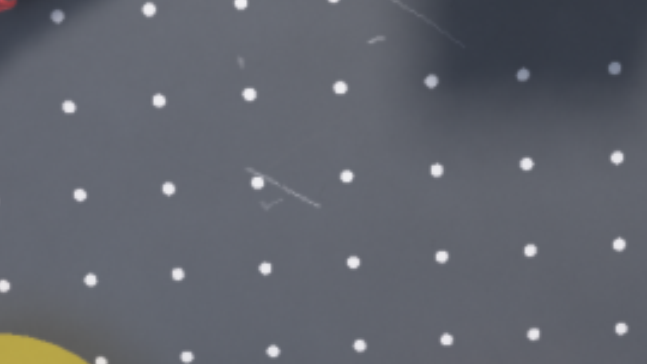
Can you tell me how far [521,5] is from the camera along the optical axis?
230mm

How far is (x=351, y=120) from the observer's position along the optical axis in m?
0.237

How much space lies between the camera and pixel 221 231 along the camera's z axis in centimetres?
24.3

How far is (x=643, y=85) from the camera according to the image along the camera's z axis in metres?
0.233

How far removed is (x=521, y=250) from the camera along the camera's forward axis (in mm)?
242

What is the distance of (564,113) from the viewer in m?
0.235

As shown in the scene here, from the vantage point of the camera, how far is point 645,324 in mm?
245

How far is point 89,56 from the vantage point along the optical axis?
235 mm
